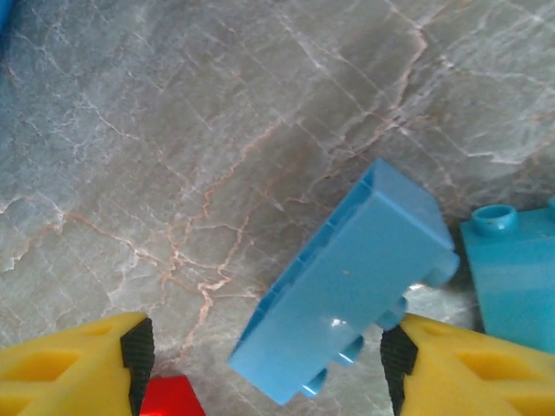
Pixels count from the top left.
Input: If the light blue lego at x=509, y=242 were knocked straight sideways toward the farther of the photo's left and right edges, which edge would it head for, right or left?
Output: left
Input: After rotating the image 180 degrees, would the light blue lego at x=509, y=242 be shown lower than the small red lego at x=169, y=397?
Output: yes
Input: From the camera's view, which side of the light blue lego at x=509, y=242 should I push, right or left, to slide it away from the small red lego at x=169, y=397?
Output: left
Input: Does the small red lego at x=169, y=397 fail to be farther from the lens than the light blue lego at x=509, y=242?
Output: no
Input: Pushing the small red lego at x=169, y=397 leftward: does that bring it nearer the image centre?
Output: no
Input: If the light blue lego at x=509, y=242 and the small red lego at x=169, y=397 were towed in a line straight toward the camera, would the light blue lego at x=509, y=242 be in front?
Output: yes
